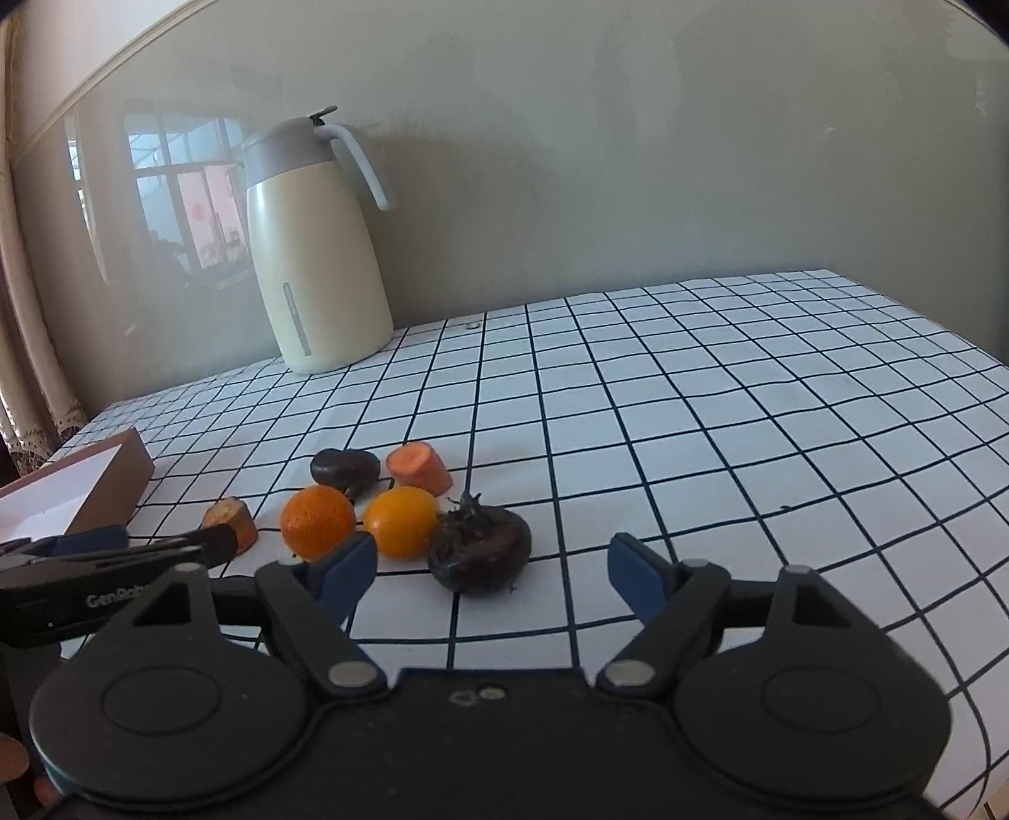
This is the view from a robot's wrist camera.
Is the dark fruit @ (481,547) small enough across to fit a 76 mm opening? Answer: yes
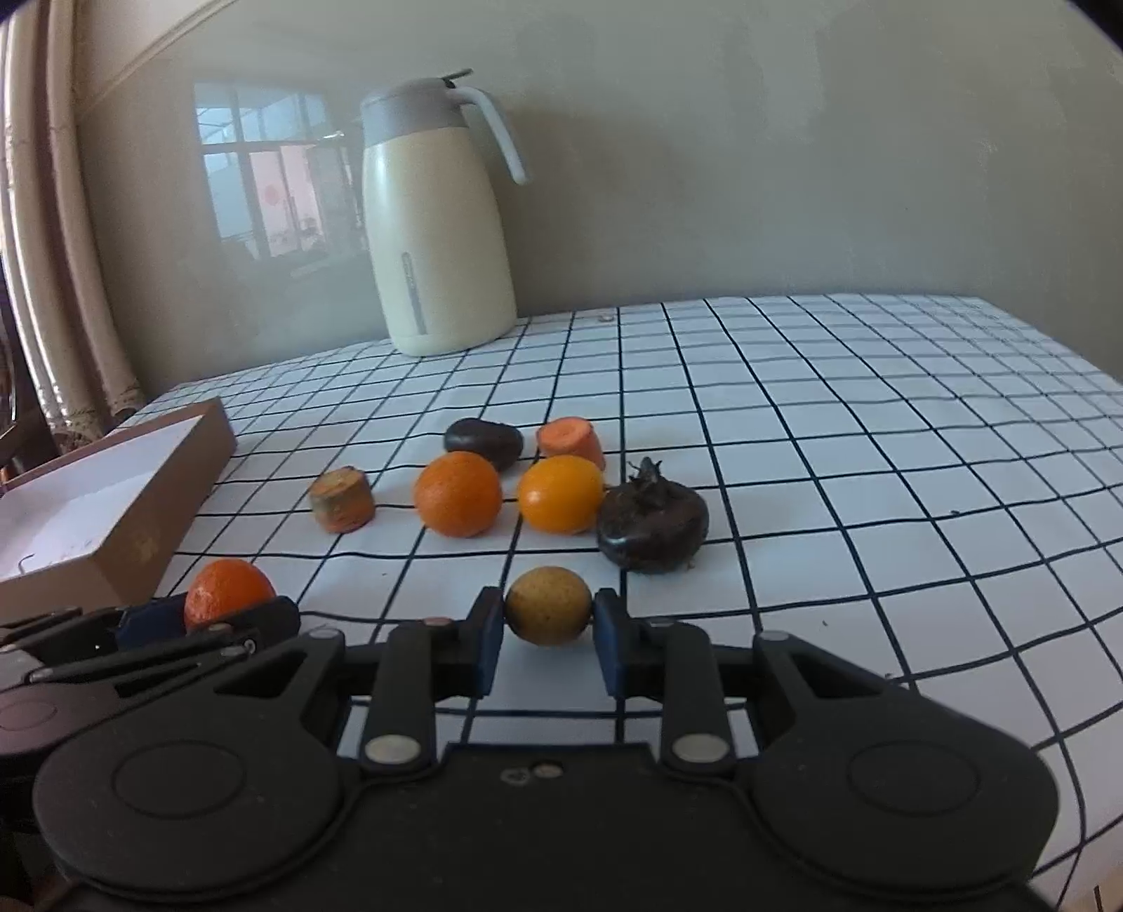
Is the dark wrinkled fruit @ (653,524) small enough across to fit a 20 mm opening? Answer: no
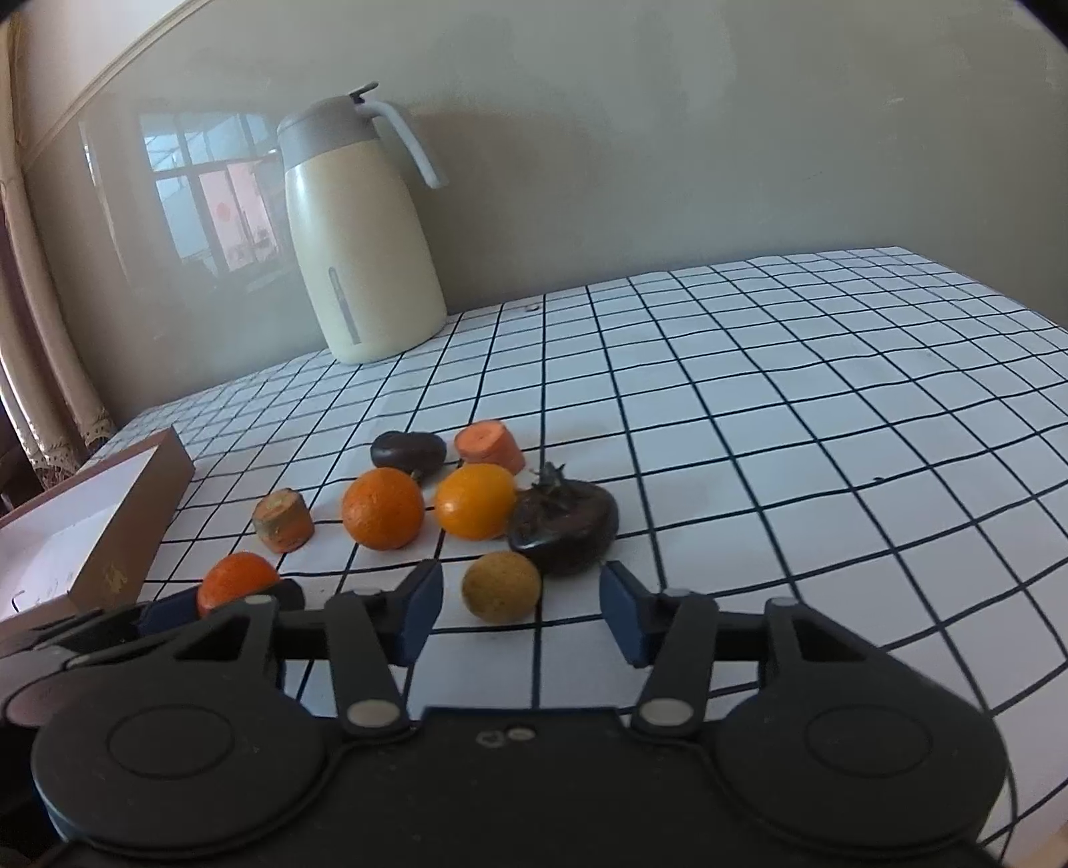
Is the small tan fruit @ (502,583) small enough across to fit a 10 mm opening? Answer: no
